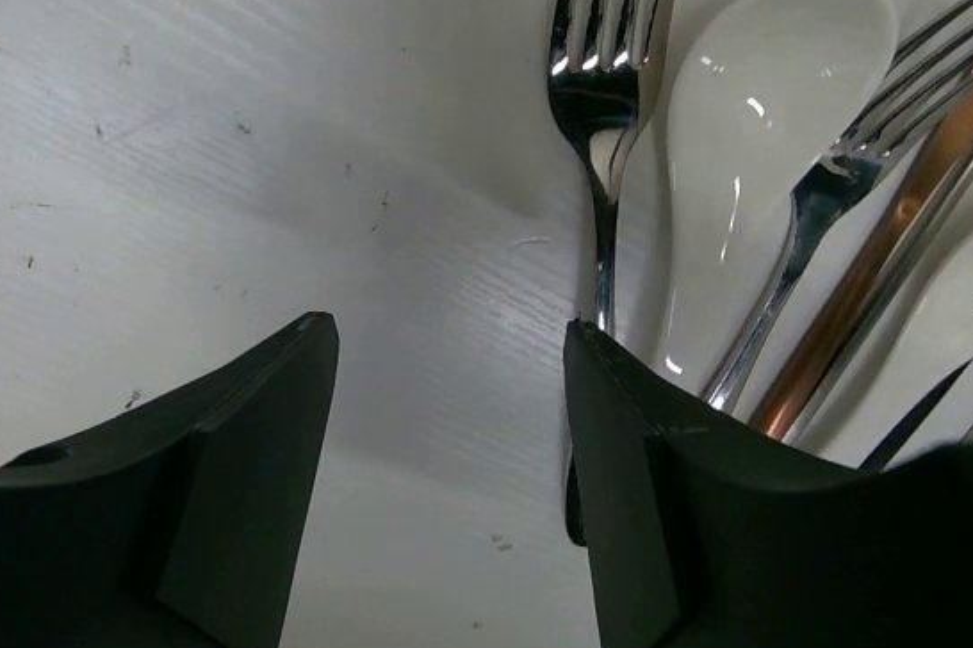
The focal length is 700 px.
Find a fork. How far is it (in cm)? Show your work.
Location: (605, 91)
Edges: (550, 75), (659, 94)
Size in the image = √((659 - 550)² + (94 - 75)²) = 111 px
True size ≈ 2.6 cm
Distance = focal length · true size / size in the image = 700 · 2.6 / 111 = 16.4 cm
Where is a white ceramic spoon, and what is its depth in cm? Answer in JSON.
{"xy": [786, 64], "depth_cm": 15.8}
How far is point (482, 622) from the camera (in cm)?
23.6
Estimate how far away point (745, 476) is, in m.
0.065
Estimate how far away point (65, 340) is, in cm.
17.4
